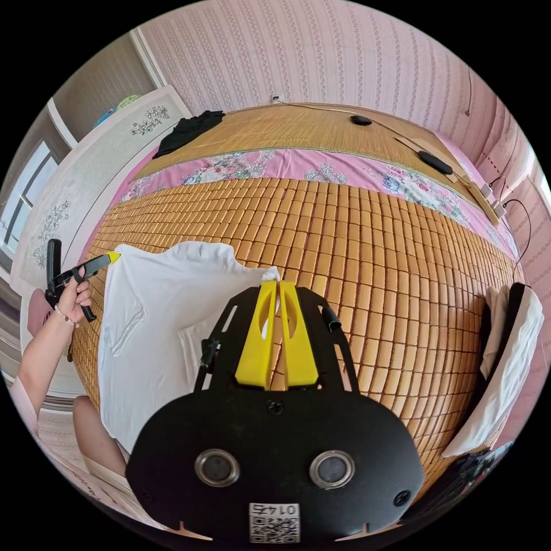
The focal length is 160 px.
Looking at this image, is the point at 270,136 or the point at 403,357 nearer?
the point at 403,357

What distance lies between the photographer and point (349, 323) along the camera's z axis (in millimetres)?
221

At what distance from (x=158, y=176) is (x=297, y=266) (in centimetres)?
84.2

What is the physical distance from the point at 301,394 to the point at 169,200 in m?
0.613

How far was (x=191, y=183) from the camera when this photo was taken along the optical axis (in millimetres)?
443

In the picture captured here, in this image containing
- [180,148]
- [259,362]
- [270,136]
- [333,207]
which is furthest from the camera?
[180,148]

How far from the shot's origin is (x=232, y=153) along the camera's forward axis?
0.479m

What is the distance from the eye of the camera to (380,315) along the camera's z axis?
0.708 ft

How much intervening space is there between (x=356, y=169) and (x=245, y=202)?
31.4 cm

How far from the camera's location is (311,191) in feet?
1.085

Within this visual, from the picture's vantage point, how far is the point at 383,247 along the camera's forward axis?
0.256 meters

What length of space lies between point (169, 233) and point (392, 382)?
22.68 inches

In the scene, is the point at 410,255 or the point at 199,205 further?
the point at 199,205

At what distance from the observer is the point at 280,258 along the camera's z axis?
278mm

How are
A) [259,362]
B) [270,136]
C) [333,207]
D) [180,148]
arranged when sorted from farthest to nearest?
[180,148]
[270,136]
[333,207]
[259,362]

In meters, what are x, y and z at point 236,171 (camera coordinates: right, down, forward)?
(-0.121, -0.333, 0.418)

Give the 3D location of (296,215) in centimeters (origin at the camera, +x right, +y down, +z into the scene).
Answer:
(4.1, -13.1, 30.9)

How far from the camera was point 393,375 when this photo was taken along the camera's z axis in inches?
7.06

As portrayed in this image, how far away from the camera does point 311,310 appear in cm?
8.8

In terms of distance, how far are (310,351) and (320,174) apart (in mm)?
428

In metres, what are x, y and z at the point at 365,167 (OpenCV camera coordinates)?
(0.251, -0.318, 0.344)

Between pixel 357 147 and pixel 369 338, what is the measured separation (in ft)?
1.910

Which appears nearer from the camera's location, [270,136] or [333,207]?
[333,207]
